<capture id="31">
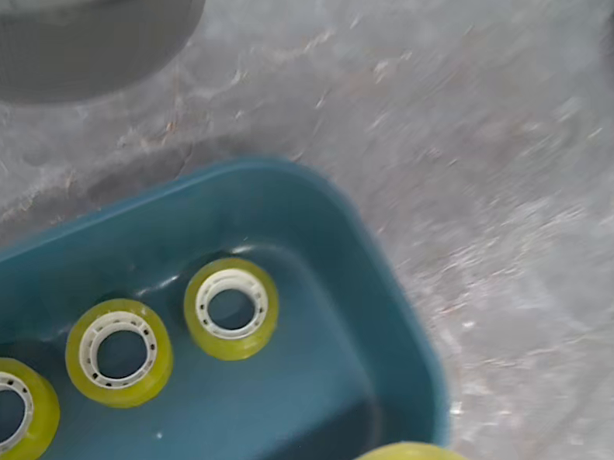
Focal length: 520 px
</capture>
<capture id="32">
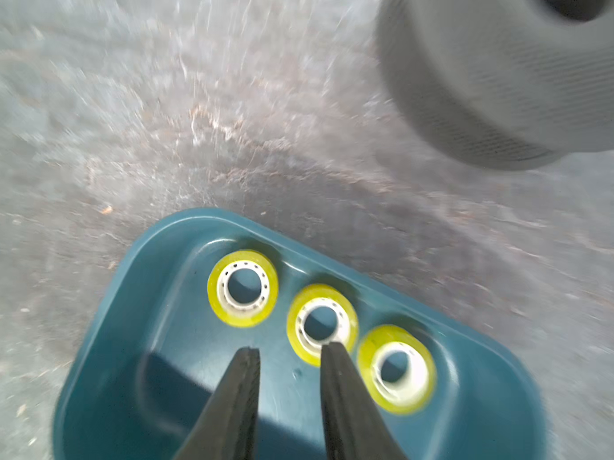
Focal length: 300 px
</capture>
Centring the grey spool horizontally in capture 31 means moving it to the right.
